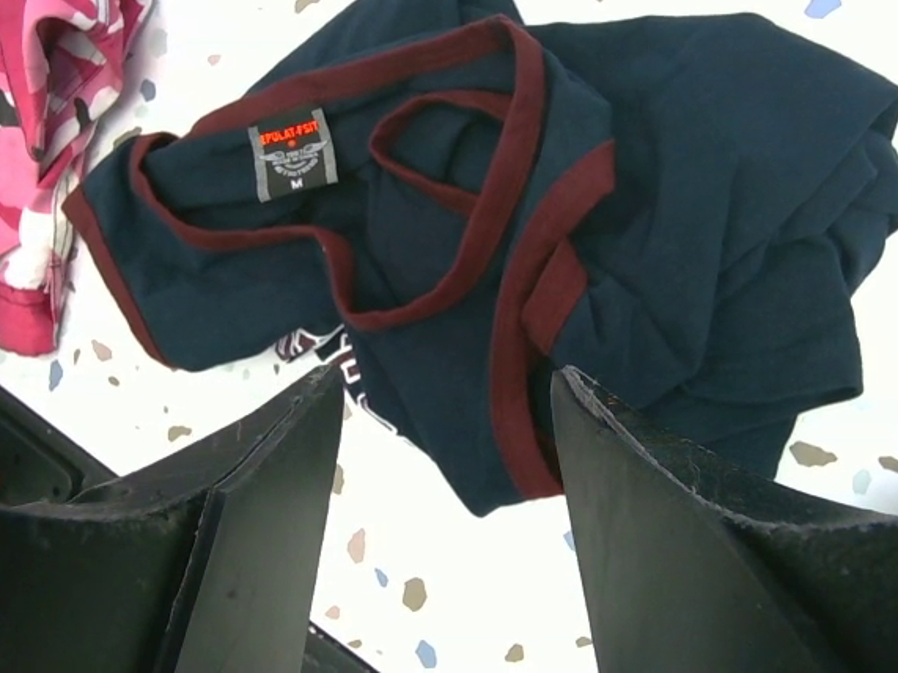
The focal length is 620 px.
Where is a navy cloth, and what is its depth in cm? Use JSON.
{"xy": [655, 202], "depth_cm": 24.4}
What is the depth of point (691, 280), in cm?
23.8
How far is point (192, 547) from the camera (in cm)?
6.5
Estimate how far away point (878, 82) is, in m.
0.237
